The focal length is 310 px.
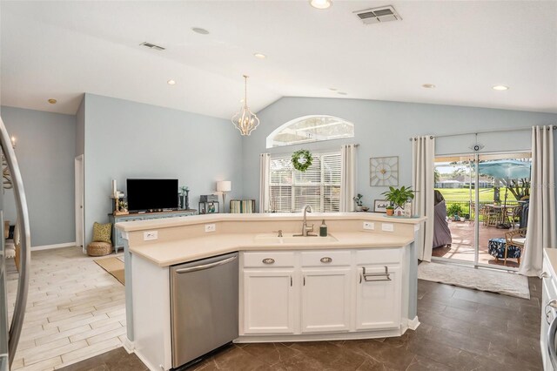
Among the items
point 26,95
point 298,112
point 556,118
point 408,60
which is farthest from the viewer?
point 298,112

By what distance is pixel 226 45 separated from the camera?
3.89 meters

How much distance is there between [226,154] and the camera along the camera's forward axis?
8.39 m

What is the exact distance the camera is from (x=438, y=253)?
223 inches

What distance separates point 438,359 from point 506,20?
2.58 meters

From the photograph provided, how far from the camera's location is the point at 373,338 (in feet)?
9.12

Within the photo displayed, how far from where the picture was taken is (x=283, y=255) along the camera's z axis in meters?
2.64

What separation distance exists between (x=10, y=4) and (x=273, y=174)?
227 inches

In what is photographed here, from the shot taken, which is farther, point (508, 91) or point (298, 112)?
point (298, 112)

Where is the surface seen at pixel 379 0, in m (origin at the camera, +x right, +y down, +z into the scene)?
(0.72, -1.31, 2.18)

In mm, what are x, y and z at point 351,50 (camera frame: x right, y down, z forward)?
(773, -1430, 3277)

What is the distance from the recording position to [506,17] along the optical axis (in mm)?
2088

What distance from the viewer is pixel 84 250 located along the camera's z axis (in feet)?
20.2

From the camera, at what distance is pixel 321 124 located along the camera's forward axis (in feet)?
23.6

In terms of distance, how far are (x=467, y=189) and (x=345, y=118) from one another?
2689mm

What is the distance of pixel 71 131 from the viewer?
6.87 meters

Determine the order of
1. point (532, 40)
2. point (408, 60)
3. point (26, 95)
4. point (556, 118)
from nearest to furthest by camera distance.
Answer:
point (532, 40) → point (408, 60) → point (556, 118) → point (26, 95)

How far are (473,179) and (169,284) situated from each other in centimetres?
527

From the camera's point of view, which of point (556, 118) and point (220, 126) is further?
point (220, 126)

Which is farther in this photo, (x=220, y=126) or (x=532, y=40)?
(x=220, y=126)

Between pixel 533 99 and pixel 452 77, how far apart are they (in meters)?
1.32

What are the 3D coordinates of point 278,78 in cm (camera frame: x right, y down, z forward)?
(-1, -187, 539)

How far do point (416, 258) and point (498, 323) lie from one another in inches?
43.8
